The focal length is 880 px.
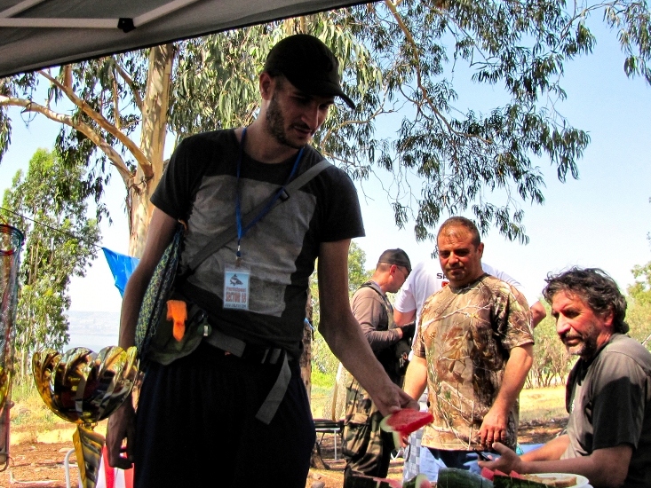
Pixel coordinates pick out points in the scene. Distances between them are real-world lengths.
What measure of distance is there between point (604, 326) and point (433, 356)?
84cm

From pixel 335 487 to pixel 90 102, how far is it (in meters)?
5.95

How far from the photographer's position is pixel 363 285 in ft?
17.3

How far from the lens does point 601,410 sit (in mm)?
2528

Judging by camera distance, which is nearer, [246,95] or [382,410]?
[382,410]

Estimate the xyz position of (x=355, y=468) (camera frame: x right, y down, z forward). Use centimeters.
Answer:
(16, 118, 468)

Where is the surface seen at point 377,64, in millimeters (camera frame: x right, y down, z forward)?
(618, -2156, 10455)

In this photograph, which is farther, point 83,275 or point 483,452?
point 83,275

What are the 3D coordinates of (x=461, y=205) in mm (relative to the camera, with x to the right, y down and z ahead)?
(1743, -496, 11244)

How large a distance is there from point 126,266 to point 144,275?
10.9 feet

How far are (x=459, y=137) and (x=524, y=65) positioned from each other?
119cm

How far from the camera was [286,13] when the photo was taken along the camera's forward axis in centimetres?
240

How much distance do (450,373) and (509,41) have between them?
8.31 meters

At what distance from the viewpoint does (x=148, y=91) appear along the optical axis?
10.4m

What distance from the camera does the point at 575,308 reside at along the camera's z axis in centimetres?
275

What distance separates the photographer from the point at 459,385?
3.33 meters

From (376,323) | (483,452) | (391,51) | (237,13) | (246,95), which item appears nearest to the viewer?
(237,13)

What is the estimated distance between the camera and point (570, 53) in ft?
35.0

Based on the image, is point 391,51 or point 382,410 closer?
point 382,410

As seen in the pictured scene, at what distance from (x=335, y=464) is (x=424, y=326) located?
18.5 ft

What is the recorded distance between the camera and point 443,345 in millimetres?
3382

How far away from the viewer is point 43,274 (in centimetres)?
1995

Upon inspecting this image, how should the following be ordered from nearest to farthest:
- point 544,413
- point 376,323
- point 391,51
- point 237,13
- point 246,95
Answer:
point 237,13 → point 376,323 → point 246,95 → point 391,51 → point 544,413
